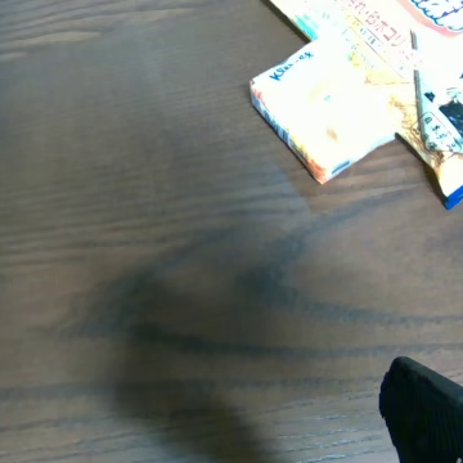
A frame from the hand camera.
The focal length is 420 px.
- Tell me which way, left or right, the TCP should go for the orange box near x=329, y=109.
- right
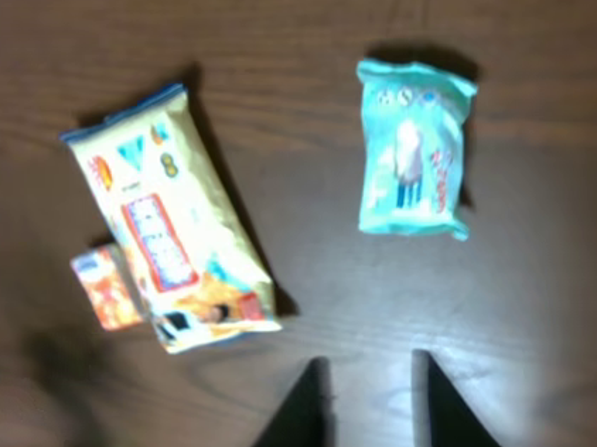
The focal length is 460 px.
- Tell me which way, left or right, the TCP should go for the teal packet near x=415, y=149.
- right
